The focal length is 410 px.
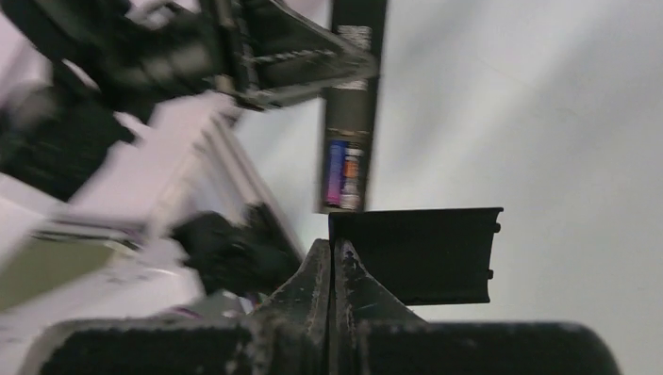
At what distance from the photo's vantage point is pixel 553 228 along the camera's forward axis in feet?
1.130

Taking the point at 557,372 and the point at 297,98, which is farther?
the point at 297,98

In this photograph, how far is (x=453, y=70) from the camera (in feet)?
1.432

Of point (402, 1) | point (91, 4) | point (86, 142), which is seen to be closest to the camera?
point (91, 4)

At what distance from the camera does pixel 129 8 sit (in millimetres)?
278

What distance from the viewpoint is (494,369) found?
0.031 m

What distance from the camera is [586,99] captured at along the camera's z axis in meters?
0.350

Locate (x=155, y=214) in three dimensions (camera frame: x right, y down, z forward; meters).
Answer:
(-0.335, 0.051, 0.770)

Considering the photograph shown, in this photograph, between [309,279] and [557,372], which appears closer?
[557,372]

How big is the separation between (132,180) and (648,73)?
72.9 cm

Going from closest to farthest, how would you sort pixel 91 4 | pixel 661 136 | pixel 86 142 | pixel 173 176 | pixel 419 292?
pixel 419 292
pixel 91 4
pixel 86 142
pixel 661 136
pixel 173 176

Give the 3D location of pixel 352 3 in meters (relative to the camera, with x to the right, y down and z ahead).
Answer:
(0.013, -0.119, 0.265)

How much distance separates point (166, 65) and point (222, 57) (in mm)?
44

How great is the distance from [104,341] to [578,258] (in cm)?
37.2

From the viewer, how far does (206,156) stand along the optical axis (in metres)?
0.696

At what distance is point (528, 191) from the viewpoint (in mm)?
364

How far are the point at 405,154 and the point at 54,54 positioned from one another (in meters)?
0.325

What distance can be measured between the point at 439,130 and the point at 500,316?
0.637 feet

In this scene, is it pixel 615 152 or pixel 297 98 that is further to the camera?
pixel 615 152

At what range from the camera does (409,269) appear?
0.148 meters

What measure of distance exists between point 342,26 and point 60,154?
0.209 metres

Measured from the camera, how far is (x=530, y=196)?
1.185 feet

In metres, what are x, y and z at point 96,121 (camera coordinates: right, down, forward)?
(-0.160, -0.045, 0.277)
